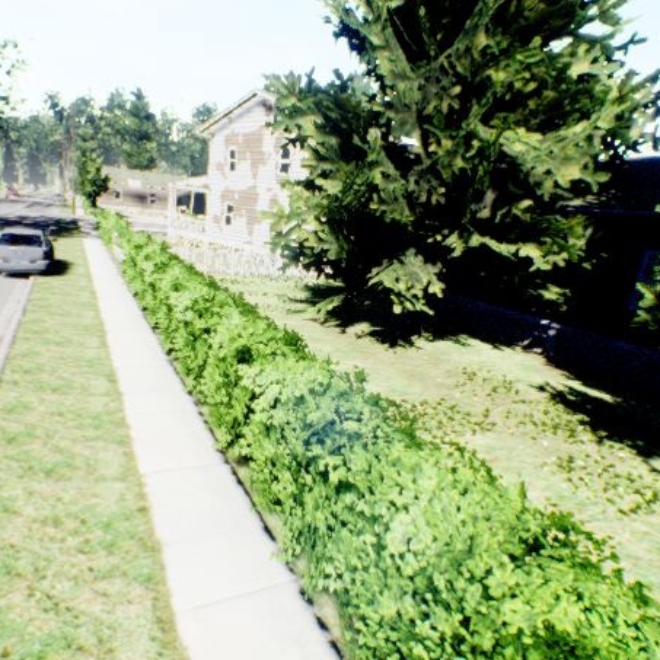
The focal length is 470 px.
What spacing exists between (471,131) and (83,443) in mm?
9703

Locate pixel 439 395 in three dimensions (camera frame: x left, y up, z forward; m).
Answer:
(-2.35, -1.43, 10.36)

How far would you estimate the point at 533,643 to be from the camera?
96.9 inches

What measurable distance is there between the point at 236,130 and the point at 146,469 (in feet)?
92.8

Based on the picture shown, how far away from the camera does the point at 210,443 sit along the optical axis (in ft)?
22.1

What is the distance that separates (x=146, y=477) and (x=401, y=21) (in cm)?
1367

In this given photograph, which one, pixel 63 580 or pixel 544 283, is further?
pixel 544 283

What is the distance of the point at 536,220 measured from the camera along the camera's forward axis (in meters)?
11.8

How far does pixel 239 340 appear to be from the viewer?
618 cm

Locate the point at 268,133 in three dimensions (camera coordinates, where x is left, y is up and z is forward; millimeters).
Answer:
(3742, 11806, 27898)

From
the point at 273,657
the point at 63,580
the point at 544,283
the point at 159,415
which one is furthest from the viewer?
the point at 544,283

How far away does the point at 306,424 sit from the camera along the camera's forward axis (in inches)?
169

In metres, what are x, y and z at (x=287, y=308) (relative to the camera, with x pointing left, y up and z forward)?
(1.62, 0.81, 17.31)

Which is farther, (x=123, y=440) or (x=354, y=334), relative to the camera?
(x=354, y=334)

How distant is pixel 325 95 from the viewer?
1227 cm

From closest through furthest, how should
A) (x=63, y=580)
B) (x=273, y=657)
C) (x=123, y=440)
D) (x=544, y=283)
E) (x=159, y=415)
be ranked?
(x=273, y=657)
(x=63, y=580)
(x=123, y=440)
(x=159, y=415)
(x=544, y=283)

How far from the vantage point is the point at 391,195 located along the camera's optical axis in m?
12.3

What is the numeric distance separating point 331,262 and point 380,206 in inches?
201

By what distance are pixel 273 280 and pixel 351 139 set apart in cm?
1095

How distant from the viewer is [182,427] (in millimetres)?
7097

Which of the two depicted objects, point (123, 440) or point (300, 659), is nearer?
point (300, 659)

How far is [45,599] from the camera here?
3807 mm

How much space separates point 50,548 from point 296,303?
14.4 m
